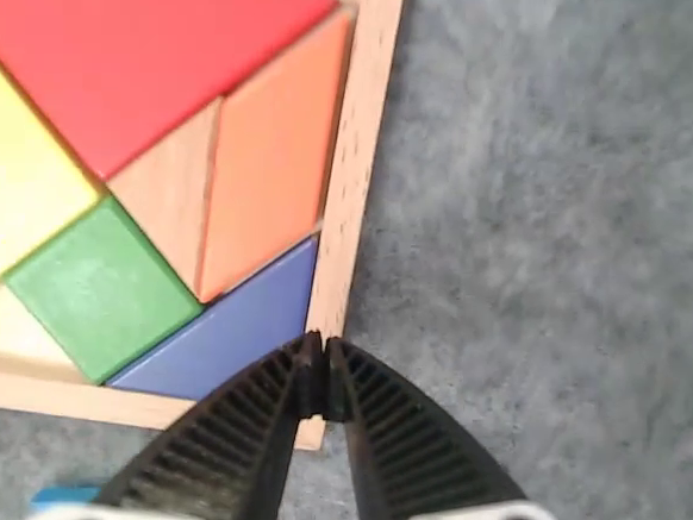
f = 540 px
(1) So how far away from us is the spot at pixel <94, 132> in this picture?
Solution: 12.2cm
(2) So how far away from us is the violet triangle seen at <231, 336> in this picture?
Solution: 13.7cm
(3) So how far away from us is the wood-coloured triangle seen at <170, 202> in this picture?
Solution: 12.9cm
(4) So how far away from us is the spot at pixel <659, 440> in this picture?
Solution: 15.6cm
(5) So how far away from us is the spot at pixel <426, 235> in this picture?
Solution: 14.3cm
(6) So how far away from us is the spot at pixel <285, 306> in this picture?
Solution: 13.6cm
